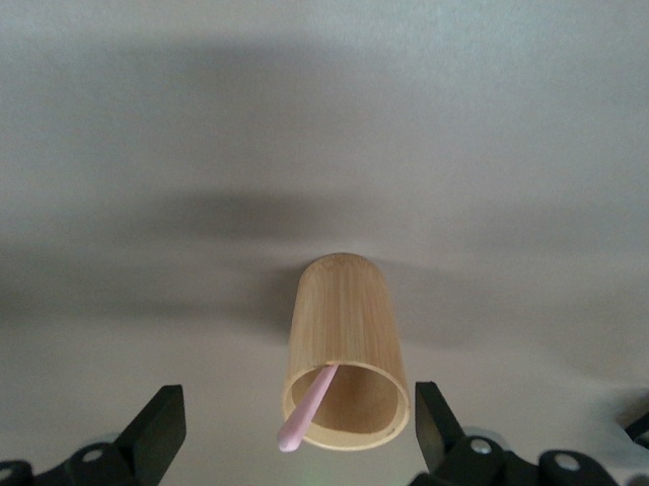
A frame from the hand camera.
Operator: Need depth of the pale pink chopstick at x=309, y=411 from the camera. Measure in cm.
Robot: 21.3 cm
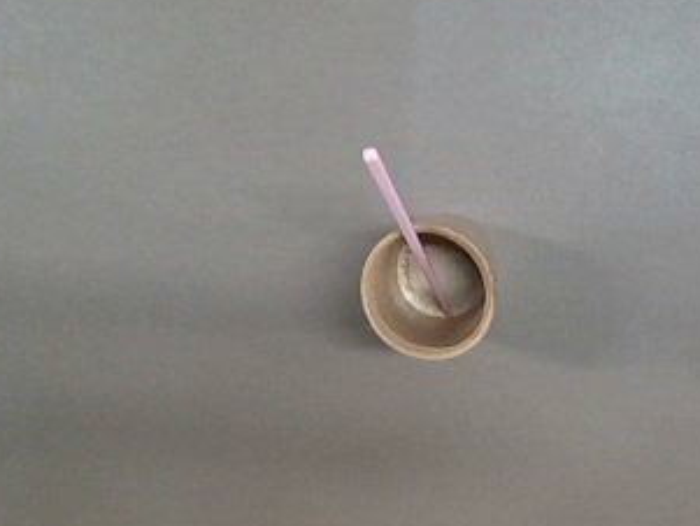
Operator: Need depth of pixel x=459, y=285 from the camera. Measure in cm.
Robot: 62.3 cm
